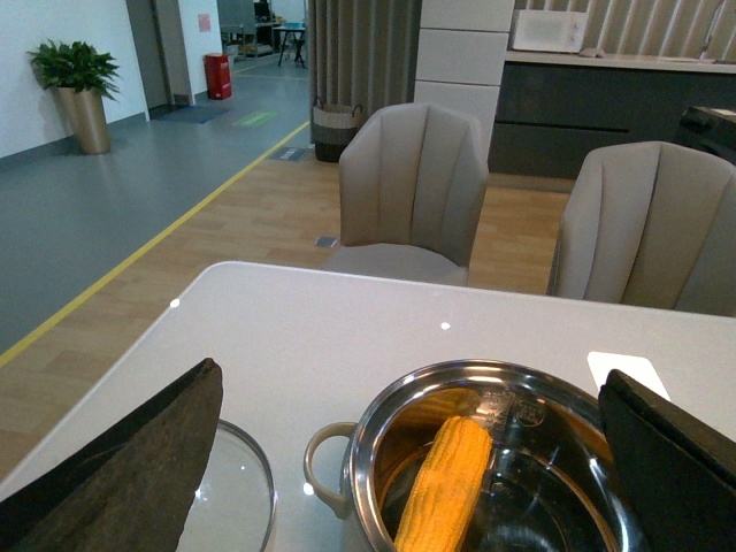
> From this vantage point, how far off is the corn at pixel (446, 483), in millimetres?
367 mm
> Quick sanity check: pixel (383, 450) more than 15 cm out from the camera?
Yes
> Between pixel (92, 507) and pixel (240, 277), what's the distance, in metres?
0.788 m
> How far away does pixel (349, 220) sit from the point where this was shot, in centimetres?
152.3 cm
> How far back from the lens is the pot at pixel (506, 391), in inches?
16.4 in
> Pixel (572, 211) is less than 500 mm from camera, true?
No
